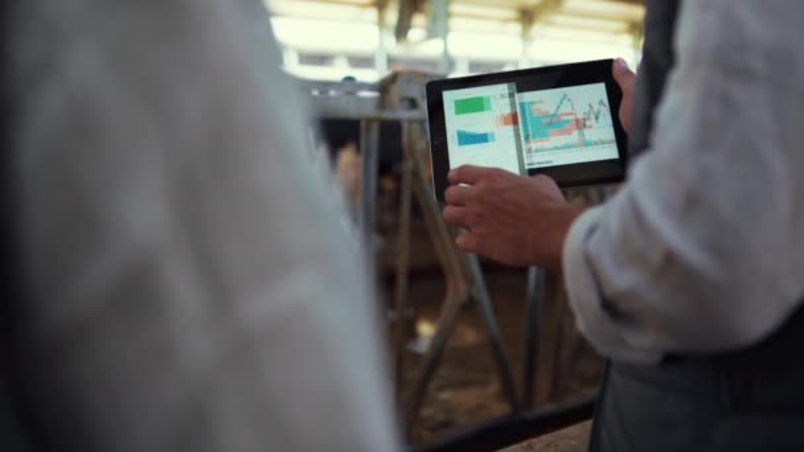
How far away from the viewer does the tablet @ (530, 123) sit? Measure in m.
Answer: 0.691
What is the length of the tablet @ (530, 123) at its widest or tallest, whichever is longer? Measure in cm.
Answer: 23.0
